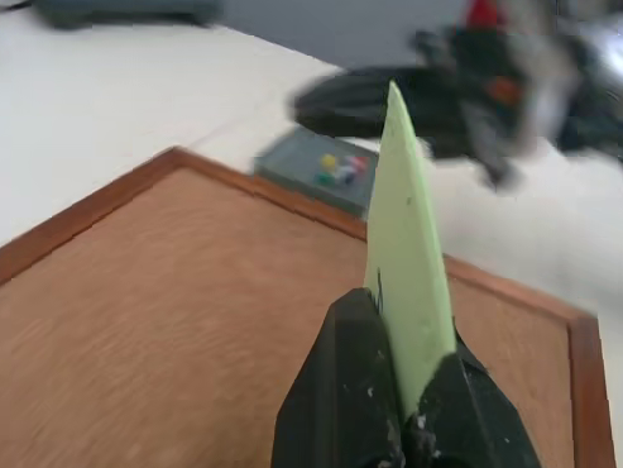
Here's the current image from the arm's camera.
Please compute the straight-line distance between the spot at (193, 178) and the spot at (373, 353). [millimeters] 282 millimeters
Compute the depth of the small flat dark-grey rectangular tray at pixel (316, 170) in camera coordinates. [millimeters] 387 millimeters
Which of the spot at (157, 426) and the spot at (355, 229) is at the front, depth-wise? The spot at (157, 426)
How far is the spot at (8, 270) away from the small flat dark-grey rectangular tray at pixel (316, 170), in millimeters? 221 millimeters
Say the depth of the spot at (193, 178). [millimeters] 330 millimeters
